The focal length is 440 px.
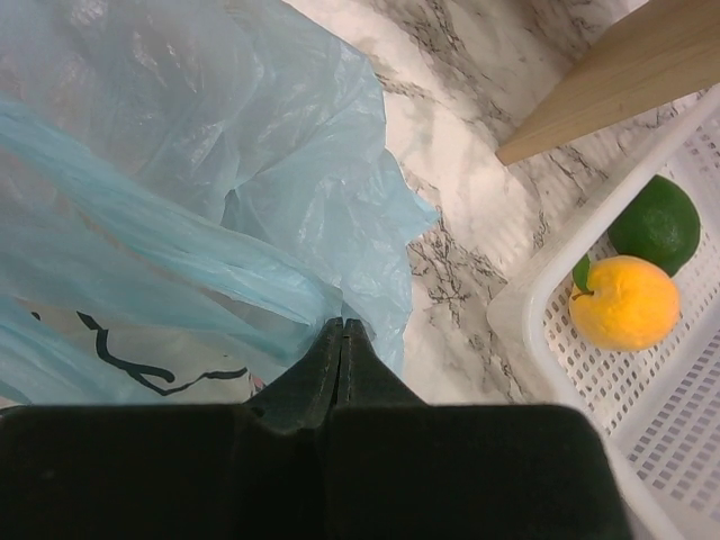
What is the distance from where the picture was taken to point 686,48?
243 millimetres

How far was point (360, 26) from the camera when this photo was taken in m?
0.34

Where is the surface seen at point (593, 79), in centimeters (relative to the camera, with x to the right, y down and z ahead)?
(17.4, -14.6, 33.0)

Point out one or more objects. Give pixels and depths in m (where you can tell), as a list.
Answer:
- white mesh tray (540,281)
- green fruit (656,225): 0.357 m
- light-blue bag (225,124)

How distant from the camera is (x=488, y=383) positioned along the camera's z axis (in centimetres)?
36.9

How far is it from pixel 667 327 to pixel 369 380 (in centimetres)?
33.1

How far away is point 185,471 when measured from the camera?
0.03 m

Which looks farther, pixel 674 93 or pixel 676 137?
pixel 676 137

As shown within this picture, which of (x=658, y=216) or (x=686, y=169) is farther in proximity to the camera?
(x=686, y=169)

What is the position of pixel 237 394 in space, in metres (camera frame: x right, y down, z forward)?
(-0.084, 0.081, 0.294)

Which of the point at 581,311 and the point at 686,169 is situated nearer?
the point at 581,311

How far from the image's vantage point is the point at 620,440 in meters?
0.41

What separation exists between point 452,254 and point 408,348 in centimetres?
8.4

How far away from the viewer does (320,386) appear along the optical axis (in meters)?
0.09

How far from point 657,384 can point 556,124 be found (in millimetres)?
284

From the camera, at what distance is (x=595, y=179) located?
1.359 ft

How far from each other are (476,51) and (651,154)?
0.545 feet

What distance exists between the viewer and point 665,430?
0.40m
